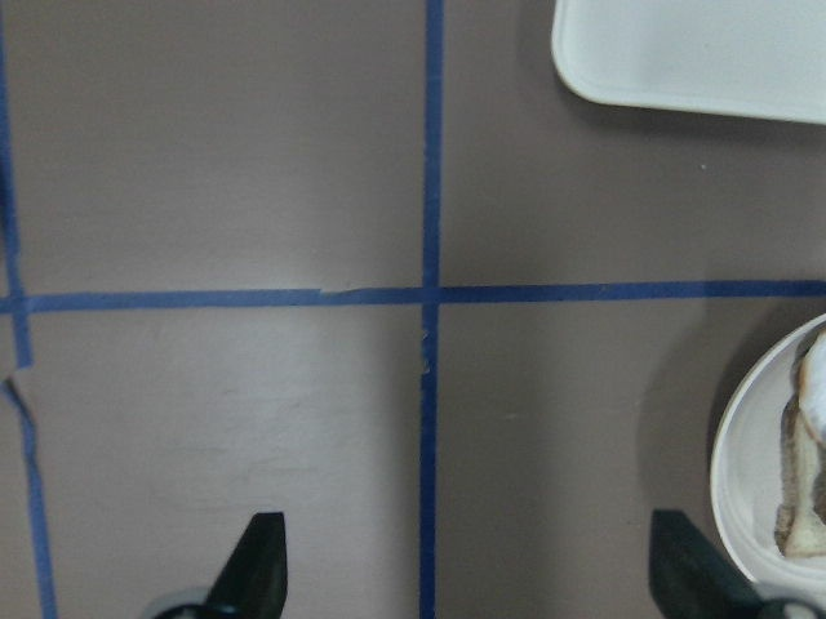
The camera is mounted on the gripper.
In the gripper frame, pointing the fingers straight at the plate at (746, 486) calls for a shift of 0.177 meters right and 0.062 meters down.
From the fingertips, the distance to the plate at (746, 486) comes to 0.257 meters.
